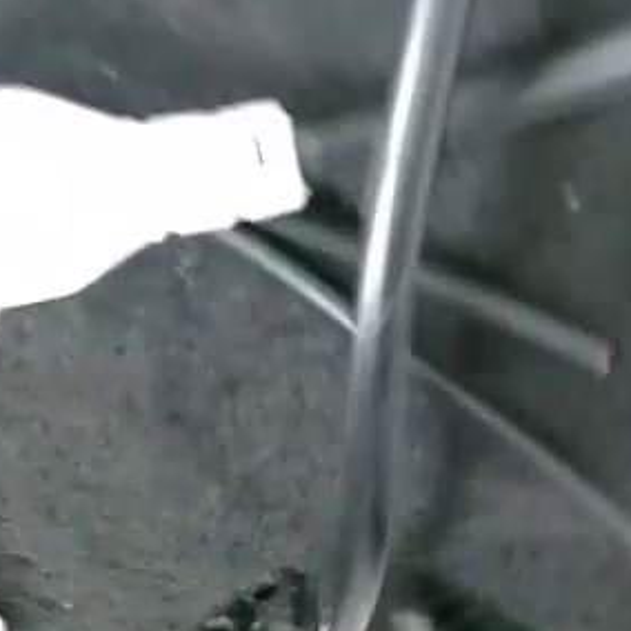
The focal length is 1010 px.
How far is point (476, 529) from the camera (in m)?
0.15
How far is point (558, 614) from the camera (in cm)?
15.8
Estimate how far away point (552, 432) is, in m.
0.14
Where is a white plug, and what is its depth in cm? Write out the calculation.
Location: (25, 192)
Endpoints: (12, 307), (29, 90)
Size in the image = sqrt((29 - 12)^2 + (307 - 90)^2) = 218 px
Real size ≈ 2.3 cm
Depth = focal length * real size / size in the image = 1010 * 2.3 / 218 = 10.7 cm
